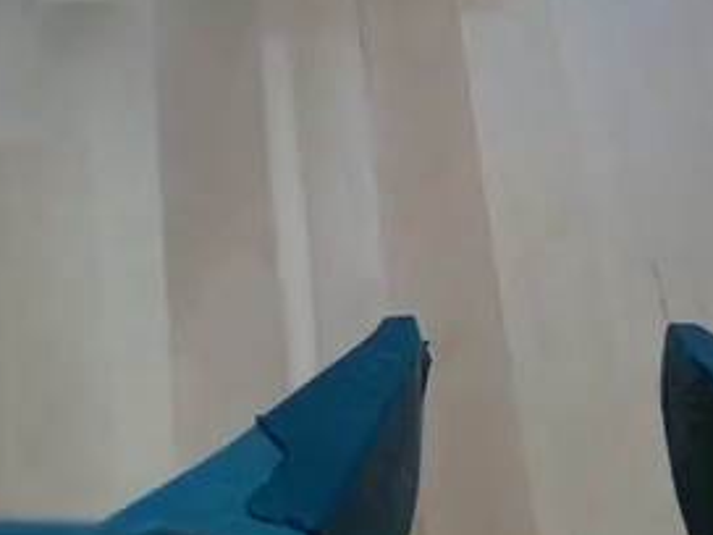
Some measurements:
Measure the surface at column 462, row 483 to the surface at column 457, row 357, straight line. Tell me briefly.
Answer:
Best guess: 53 mm.
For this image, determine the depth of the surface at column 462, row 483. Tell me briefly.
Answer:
Maybe 361 mm.
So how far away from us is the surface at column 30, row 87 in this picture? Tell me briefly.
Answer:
The surface at column 30, row 87 sits about 401 mm away.
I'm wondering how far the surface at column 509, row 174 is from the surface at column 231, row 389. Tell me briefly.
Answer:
Looks like 157 mm.
